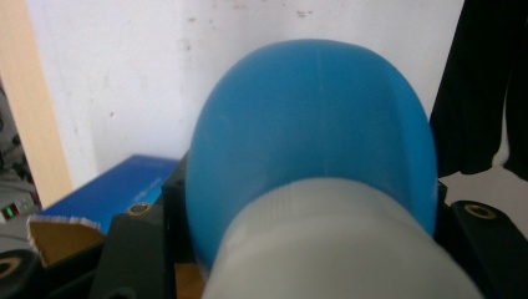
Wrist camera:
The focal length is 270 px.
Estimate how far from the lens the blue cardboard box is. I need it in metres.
0.248m
